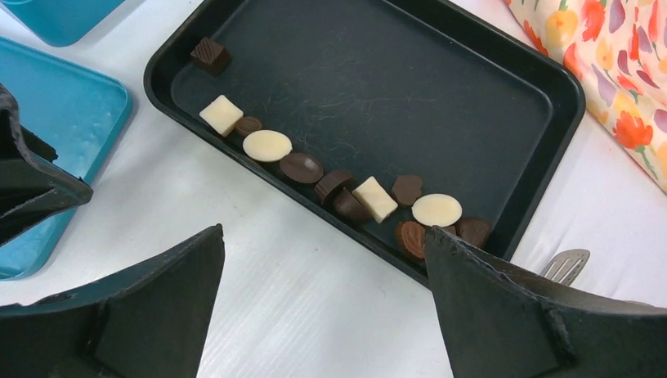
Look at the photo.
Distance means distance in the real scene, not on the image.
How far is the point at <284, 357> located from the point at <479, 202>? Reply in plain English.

Just about 0.207 metres.

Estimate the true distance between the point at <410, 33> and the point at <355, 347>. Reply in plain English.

About 0.295 metres, straight-line.

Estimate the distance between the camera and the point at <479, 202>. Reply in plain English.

Roughly 0.311 metres.

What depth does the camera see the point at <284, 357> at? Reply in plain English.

Close to 0.268 metres.

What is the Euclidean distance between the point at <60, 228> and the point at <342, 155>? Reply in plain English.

0.241 metres or so.

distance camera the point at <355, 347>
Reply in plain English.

Somewhere near 0.274 metres.

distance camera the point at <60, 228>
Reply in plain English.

0.280 metres.

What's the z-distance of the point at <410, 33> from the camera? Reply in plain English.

The depth is 0.353 metres.

